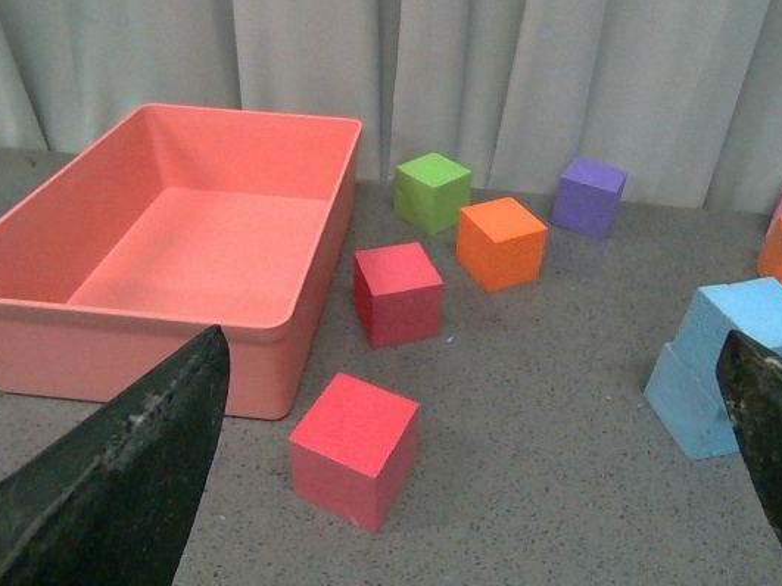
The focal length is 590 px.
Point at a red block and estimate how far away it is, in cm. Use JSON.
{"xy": [352, 445], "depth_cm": 34.0}
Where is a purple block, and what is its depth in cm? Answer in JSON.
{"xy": [592, 184], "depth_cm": 62.3}
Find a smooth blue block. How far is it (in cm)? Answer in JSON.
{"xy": [694, 415], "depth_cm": 40.2}
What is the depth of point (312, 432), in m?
0.346
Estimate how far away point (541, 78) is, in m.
0.630
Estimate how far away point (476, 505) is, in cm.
37.7
